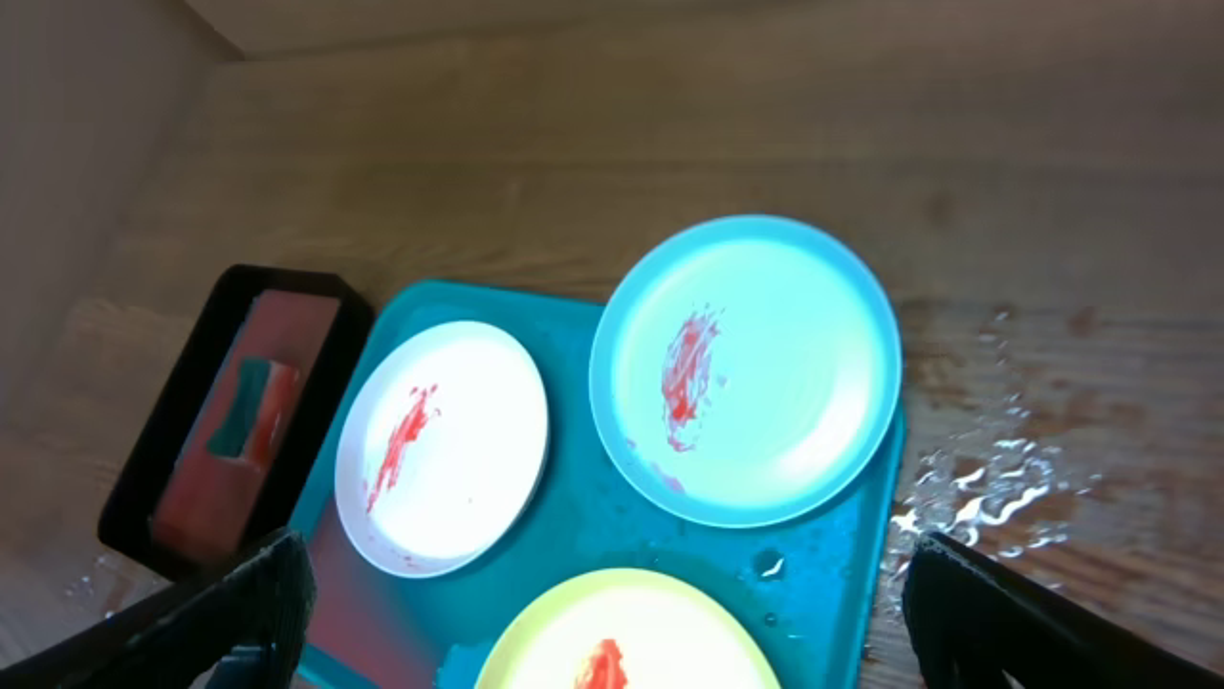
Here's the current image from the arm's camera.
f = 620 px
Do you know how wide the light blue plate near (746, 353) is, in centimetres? approx. 18.5 centimetres
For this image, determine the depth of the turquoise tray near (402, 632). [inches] approx. 16.6 inches
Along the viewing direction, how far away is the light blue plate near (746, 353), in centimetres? approx. 38.4 centimetres
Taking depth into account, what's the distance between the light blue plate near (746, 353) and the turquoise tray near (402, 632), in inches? approx. 11.8 inches
